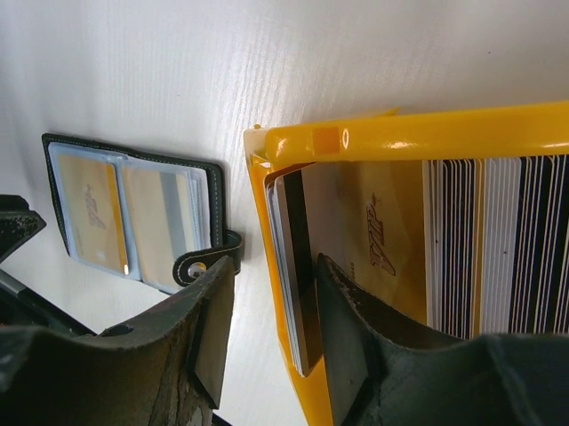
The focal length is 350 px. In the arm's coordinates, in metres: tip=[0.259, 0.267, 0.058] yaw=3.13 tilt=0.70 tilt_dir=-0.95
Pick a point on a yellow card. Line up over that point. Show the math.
Yellow card: at (90, 179)
Going straight down, the gripper lands at: (313, 230)
Error right in the picture ≈ -0.162 m
Error up in the picture ≈ 0.013 m
Picture right, in the arm's axes = (cos(yaw), sin(yaw)) = (cos(3.13), sin(3.13)) = (-1.000, 0.012)
Picture up, in the arm's axes = (-sin(yaw), cos(yaw)) = (-0.012, -1.000)
Move = error right × picture right + error up × picture up = -0.162 × (-1.000, 0.012) + 0.013 × (-0.012, -1.000) = (0.162, -0.015) m
Target = tip + move = (0.259, 0.267) + (0.162, -0.015) = (0.421, 0.252) m
Length of the move = √(0.162² + (-0.015)²) = 0.163 m
Lined up before the move (within 0.02 m)? 0.163 ≥ 0.02, so no
